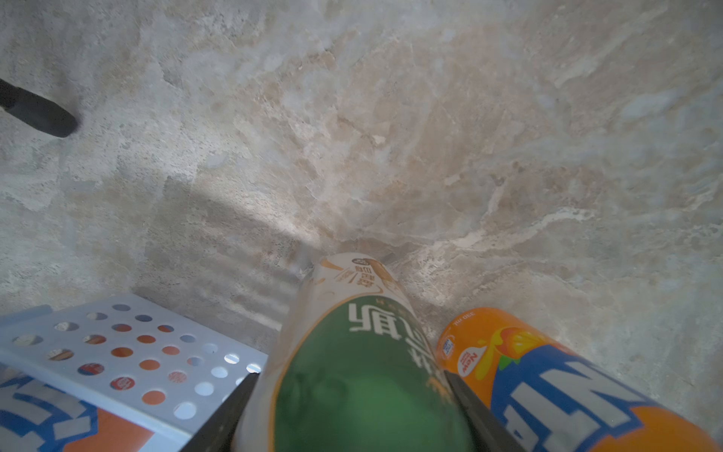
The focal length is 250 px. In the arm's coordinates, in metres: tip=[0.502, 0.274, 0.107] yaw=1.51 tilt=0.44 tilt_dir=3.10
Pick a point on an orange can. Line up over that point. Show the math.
Orange can: pixel (561, 405)
Spot straight below the gripper: (354, 310)
Gap right in the picture ≈ 0.073 m
Gap up in the picture ≈ -0.004 m
Picture right, in the arm's axes = (cos(yaw), sin(yaw)) = (cos(1.51), sin(1.51)) = (0.061, 0.998)
Picture up, in the arm's axes = (-sin(yaw), cos(yaw)) = (-0.998, 0.061)
Move = gap right × picture right + gap up × picture up = 0.073 × (0.061, 0.998) + (-0.004) × (-0.998, 0.061) = (0.008, 0.073) m
Target = tip + move = (0.502, 0.274) + (0.008, 0.073) = (0.510, 0.347) m
Distance to move = √(0.008² + 0.073²) = 0.073 m
Lined up to begin with (within 0.02 m)? 0.073 ≥ 0.02, so no
